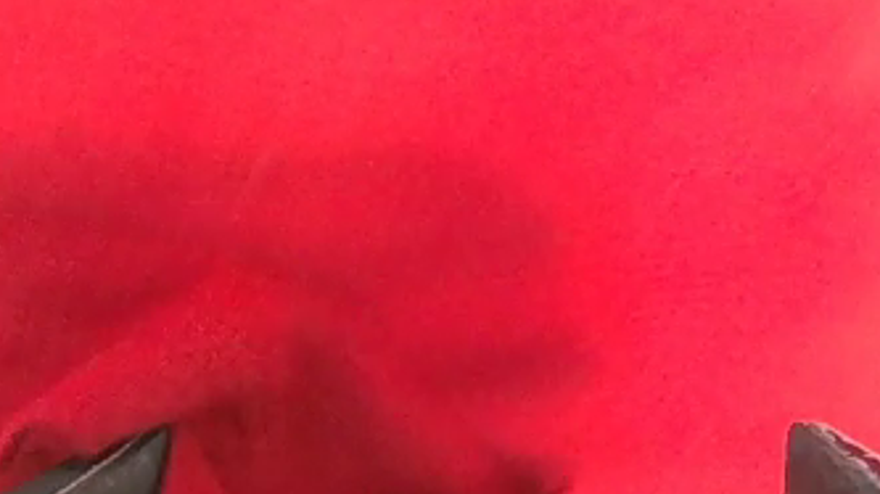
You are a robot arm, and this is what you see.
Query: Give the pixel coordinates of the cloth. Format: JSON
Result: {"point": [521, 212]}
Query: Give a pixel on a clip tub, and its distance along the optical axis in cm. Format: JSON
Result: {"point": null, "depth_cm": null}
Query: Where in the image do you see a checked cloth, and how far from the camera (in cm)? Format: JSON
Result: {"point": null, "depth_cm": null}
